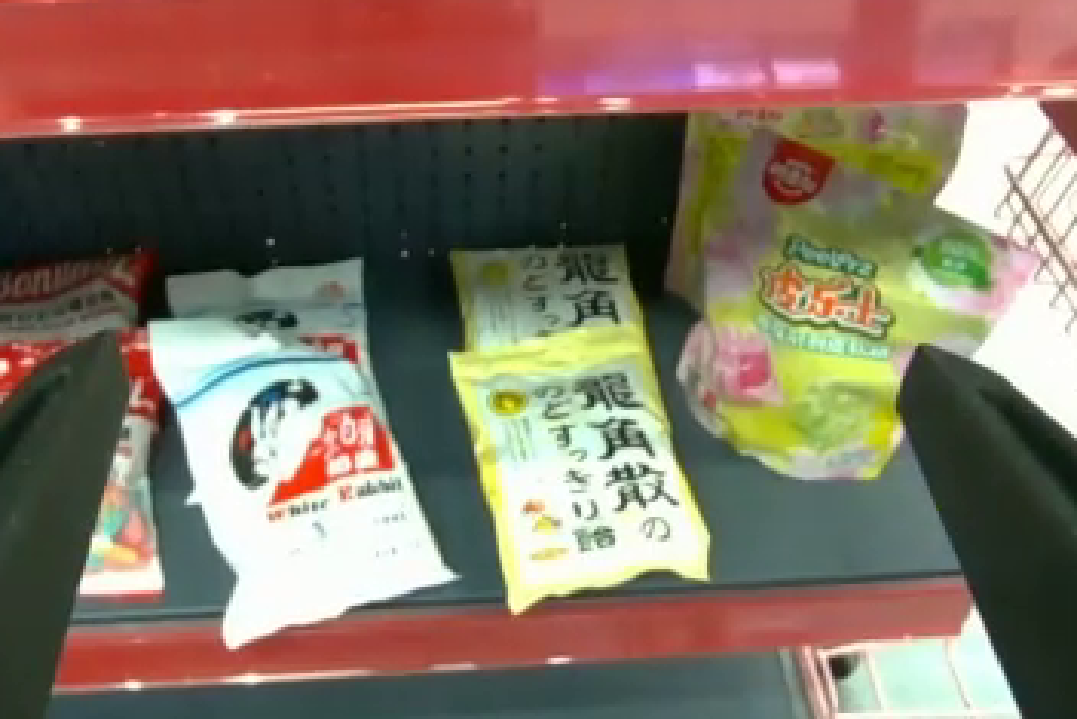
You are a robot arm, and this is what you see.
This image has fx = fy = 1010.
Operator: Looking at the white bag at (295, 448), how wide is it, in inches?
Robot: 4.7 inches
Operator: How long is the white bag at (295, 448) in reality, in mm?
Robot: 176 millimeters
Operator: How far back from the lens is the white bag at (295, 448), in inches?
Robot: 22.8 inches
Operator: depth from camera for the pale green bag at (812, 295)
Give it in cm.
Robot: 55.6 centimeters
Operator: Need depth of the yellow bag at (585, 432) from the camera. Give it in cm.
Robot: 62.3 centimeters
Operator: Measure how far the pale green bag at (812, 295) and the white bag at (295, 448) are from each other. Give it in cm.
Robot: 30.4 centimeters
